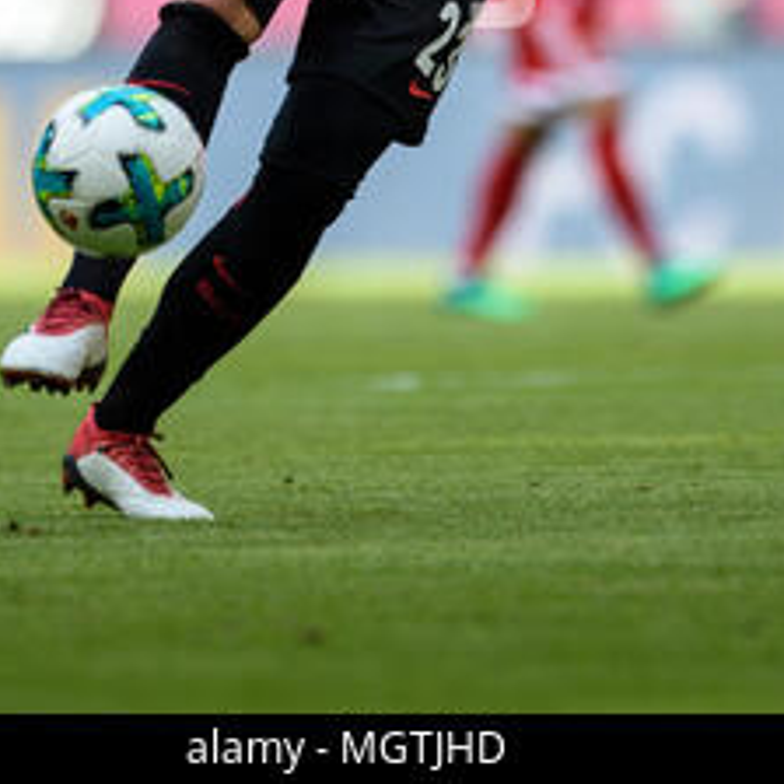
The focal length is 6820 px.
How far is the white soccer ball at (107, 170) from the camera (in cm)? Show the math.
Endpoints: (122, 82), (121, 258)
Real span ≈ 29.3 cm
Span in the image = √((122 - 121)² + (258 - 82)²) = 176 px
Distance from the camera = focal length · real span / span in the image = 6820 · 29.3 / 176 = 1135.4 cm
